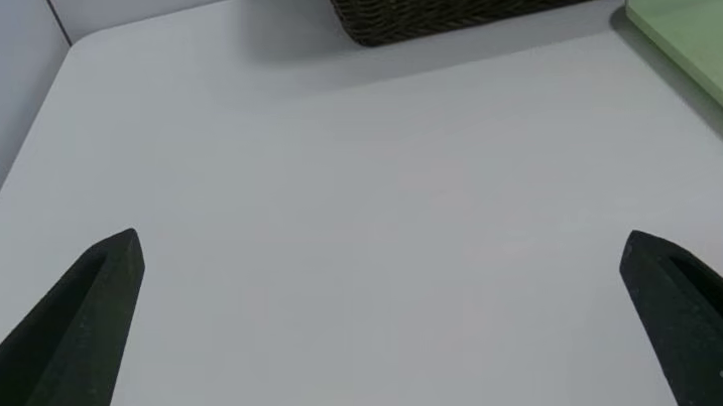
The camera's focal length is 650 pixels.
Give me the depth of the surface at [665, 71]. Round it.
39 cm from the camera.
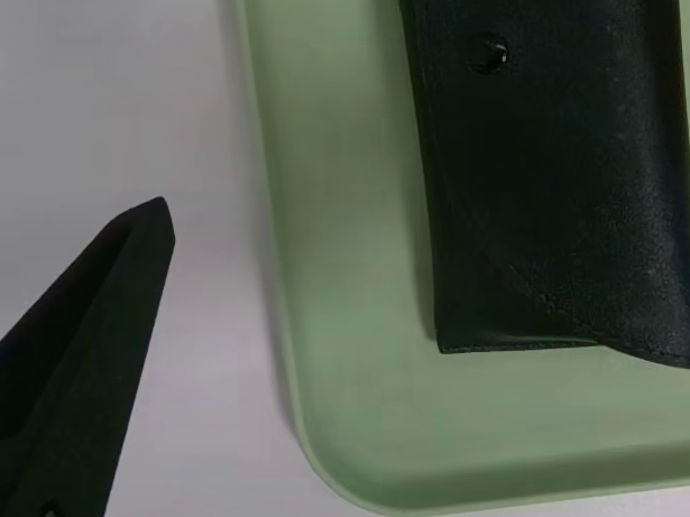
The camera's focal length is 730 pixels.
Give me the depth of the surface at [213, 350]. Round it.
23 cm from the camera.
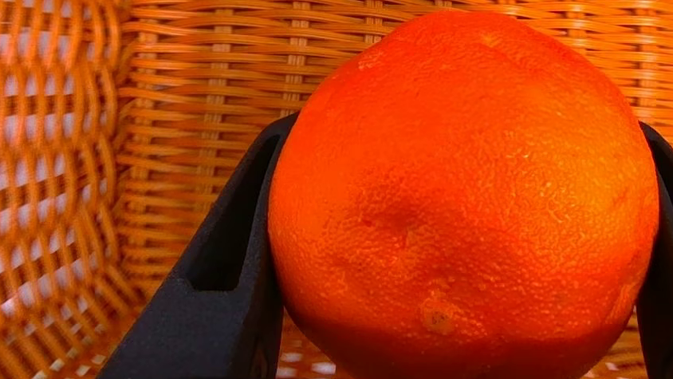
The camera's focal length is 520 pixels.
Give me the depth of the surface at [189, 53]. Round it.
18 cm from the camera.
